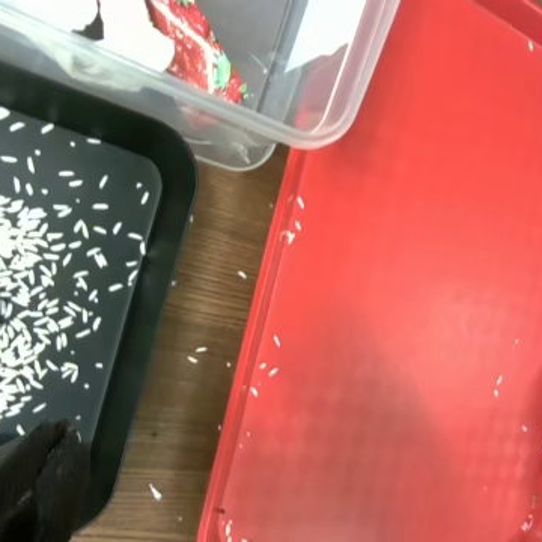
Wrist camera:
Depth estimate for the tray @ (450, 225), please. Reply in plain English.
The distance between the lens and the tray @ (450, 225) is 331 millimeters.

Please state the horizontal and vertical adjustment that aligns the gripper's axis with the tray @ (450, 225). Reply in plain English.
To center the tray @ (450, 225) on the tool axis, the gripper moves 89 millimeters right and 44 millimeters down.

